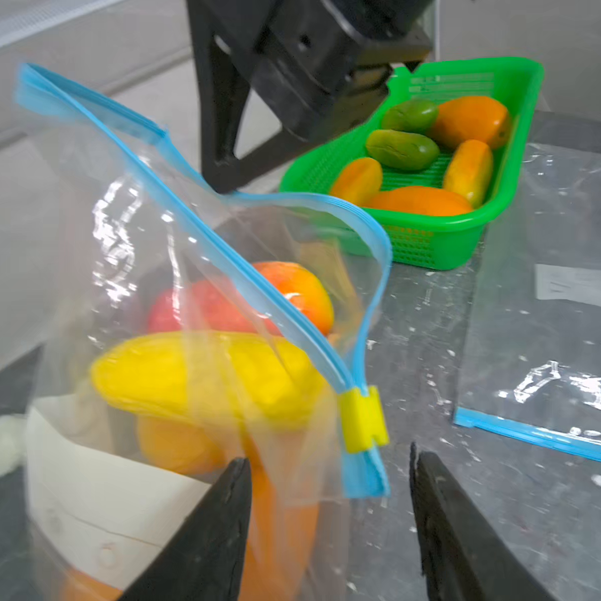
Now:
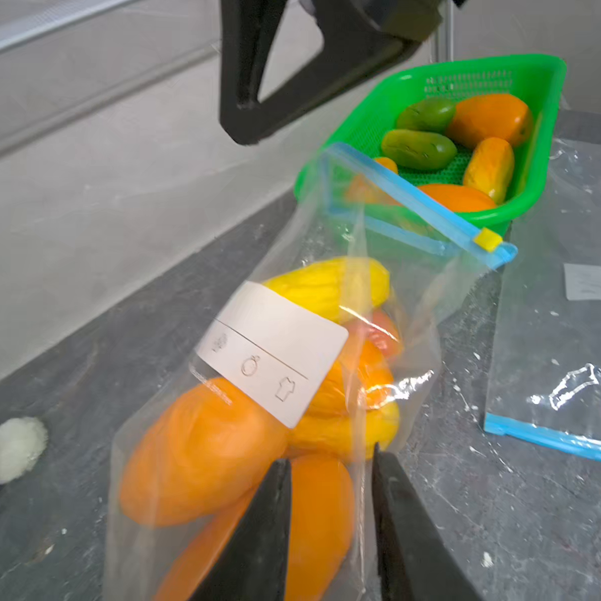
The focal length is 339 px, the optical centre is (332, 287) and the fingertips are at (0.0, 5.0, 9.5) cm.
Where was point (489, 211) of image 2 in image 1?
[463, 216]
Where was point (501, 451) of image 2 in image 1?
[470, 442]
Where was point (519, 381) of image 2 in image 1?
[488, 376]
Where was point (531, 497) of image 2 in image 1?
[495, 484]
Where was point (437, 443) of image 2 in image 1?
[412, 435]
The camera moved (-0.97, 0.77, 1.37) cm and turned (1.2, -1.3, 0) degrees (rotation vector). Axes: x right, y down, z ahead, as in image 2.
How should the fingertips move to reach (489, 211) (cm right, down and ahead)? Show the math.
Match in image 1: (463, 216)
Lens distortion: small
Corrected for the turn = (463, 216) rotated by (-1.2, 1.3, 0) degrees = (471, 223)
Shift in x = 471 - 489 = -18 px
Pixels from centre = 471 - 332 = 139 px
Depth = (focal length * move right - pixels from centre * move ahead) / shift = (339 * (-0.97) - 139 * 1.37) / (-18) = (-328.83 - 190.43) / (-18) = -519.26 / (-18) = 28.8 cm
Right of the camera ≈ 13.4 cm
Down from the camera ≈ -6.1 cm
Offset = (right, down, depth) - fingertips = (13.4, -6.1, 28.8) - (0.0, 5.0, 9.5) = (13.4, -11.1, 19.3) cm
Between the fingers? no
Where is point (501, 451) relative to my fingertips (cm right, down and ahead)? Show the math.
Match in image 1: (470, 442)
Lens distortion: small
Corrected for the turn = (470, 442) rotated by (-1.2, 1.3, 0) degrees = (480, 452)
Shift in x = 480 - 501 = -21 px
Pixels from centre = 480 - 332 = 148 px
Depth = (focal length * move right - pixels from centre * move ahead) / shift = (339 * (-0.97) - 148 * 1.37) / (-21) = (-328.83 - 202.76) / (-21) = -531.59 / (-21) = 25.3 cm
Right of the camera ≈ 12.6 cm
Down from the camera ≈ 11.4 cm
Offset = (right, down, depth) - fingertips = (12.6, 11.4, 25.3) - (0.0, 5.0, 9.5) = (12.6, 6.4, 15.8) cm
Between the fingers? no
